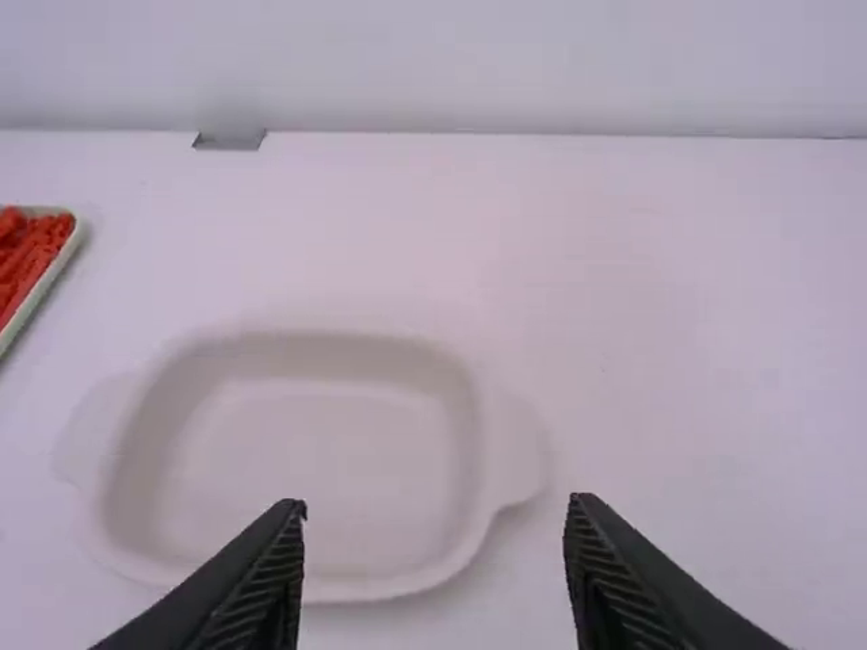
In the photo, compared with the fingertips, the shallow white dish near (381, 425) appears higher.
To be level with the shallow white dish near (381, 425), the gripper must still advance 0.181m.
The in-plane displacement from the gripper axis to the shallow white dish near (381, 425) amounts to 0.033m left and 0.110m down.
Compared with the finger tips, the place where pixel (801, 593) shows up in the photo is lower.
